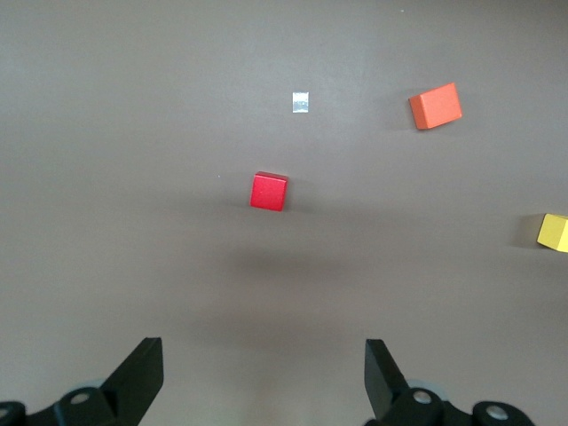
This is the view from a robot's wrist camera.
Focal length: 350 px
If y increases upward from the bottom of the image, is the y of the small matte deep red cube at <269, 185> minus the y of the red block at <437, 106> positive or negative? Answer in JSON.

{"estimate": "negative"}

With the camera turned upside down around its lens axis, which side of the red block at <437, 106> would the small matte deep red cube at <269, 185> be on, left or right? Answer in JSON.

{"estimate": "right"}

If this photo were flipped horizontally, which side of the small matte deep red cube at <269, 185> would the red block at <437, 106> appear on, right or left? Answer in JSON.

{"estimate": "left"}

